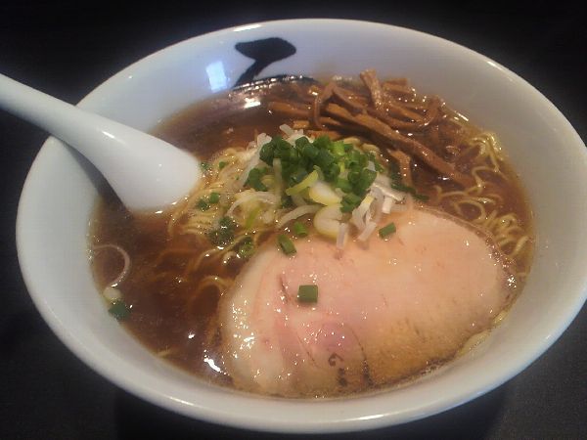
<question>Actual length of the chashu pork slice, please.</question>
<answer>0.100m</answer>
